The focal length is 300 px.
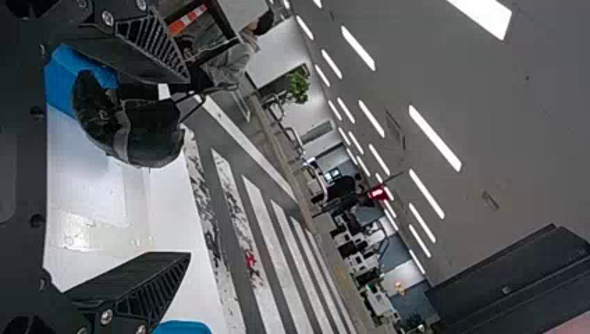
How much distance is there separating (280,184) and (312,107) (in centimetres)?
282.7

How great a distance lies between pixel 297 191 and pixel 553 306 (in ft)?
20.16

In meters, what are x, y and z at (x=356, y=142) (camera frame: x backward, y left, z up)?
(-7.795, -1.472, 0.593)

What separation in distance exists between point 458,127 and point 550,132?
1.38 meters

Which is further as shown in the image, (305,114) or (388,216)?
(388,216)

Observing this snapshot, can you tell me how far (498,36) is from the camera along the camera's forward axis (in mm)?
2296

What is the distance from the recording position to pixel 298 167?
7.98m

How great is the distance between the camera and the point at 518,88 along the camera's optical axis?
2.52 metres

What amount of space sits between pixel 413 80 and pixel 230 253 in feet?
11.26

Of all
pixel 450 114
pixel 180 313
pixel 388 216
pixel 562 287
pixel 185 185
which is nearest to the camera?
pixel 180 313

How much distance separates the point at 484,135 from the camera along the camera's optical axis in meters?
3.34

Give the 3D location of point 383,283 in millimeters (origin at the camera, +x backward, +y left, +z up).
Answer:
(-9073, -2519, -3547)

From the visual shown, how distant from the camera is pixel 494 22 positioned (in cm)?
227.5

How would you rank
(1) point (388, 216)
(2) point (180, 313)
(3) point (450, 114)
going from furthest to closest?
(1) point (388, 216) > (3) point (450, 114) > (2) point (180, 313)

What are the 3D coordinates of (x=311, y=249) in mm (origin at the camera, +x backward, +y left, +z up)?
(-5676, -211, -1582)

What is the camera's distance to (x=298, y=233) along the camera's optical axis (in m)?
5.43

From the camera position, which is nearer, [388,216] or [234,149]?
[234,149]

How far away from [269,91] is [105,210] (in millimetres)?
7603

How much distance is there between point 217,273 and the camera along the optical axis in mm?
2158

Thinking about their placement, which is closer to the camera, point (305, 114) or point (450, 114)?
point (450, 114)

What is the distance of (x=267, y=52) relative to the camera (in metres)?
7.35

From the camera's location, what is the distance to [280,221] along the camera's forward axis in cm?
463.3

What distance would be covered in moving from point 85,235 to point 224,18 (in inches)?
67.78
